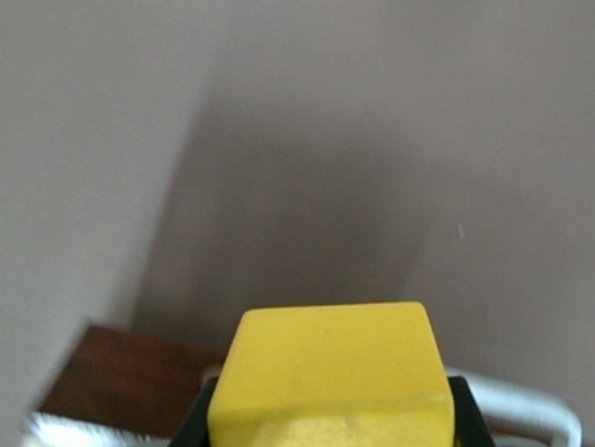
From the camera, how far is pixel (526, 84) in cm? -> about 37.4 cm
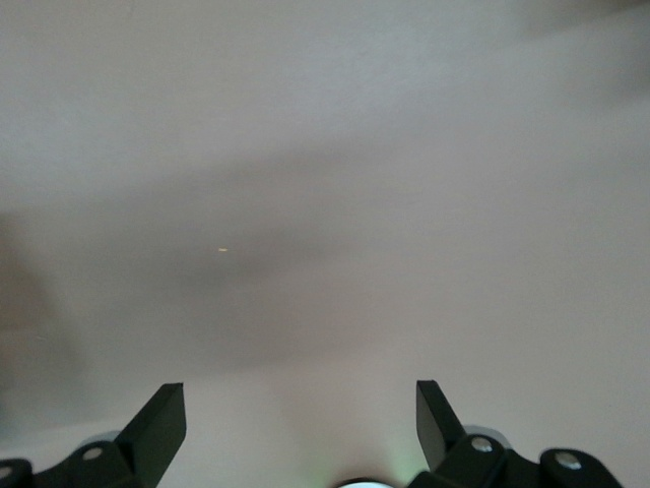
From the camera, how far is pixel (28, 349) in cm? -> about 59.5 cm
